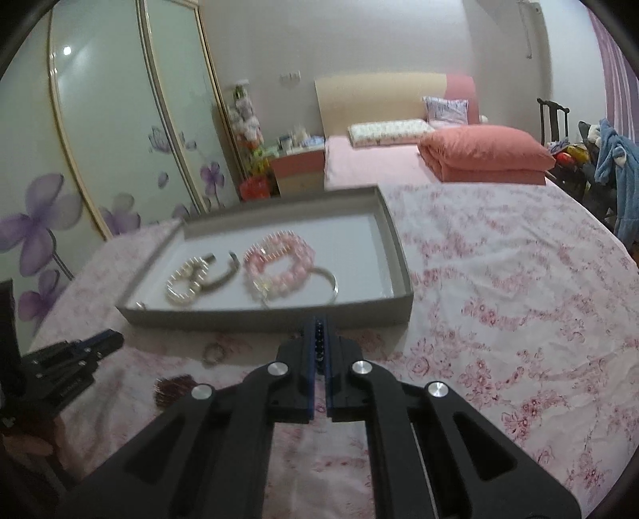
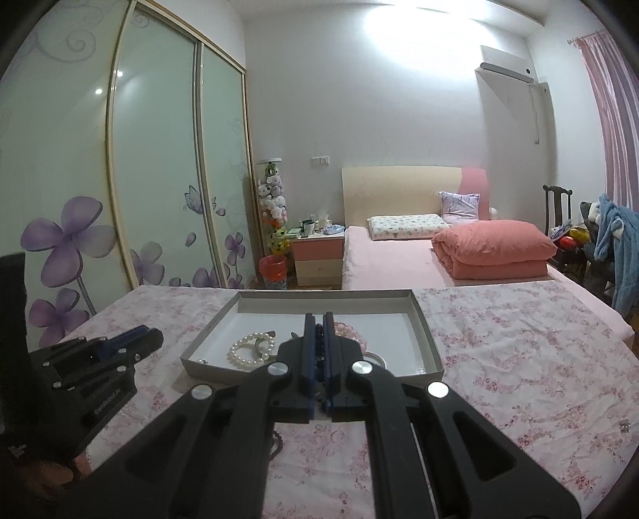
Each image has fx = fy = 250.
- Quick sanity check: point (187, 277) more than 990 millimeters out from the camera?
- Yes
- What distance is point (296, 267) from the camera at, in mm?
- Roughly 2187 millimeters
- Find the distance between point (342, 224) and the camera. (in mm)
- Roughly 2335 millimeters
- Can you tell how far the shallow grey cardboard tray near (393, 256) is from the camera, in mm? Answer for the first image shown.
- Roughly 233 millimeters
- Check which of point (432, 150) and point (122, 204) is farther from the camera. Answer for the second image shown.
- Point (432, 150)
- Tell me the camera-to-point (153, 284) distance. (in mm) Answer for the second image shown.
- Roughly 1059 millimeters
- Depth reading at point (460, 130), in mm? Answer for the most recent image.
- Roughly 1871 millimeters
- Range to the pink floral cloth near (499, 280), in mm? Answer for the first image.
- Roughly 193 millimeters
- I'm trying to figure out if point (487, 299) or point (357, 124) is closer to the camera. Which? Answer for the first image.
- Point (487, 299)
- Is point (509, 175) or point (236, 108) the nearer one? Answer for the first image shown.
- Point (509, 175)
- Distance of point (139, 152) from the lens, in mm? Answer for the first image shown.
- Roughly 988 millimeters
